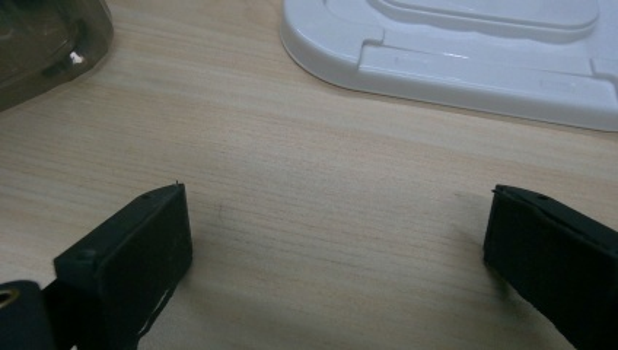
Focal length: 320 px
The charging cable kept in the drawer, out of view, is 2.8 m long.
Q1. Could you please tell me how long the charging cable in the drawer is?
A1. It is 2.8 m long.

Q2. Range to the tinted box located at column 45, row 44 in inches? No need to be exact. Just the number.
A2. 5

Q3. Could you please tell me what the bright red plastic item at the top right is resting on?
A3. The plastic item at the top right is actually white, and it is resting on a light wood-grain surface.

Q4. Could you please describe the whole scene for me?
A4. Two dark gripper fingers reach in from the lower left and lower right over a light wood-grain surface, with an empty space between them. A pale plastic item with rounded, raised edges lies at the top right, and part of a brownish see-through container shows at the top left.

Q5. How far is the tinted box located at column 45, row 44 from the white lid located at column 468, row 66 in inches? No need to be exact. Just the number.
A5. 7

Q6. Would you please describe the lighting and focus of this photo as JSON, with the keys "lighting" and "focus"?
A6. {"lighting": "dim", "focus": "slightly soft"}

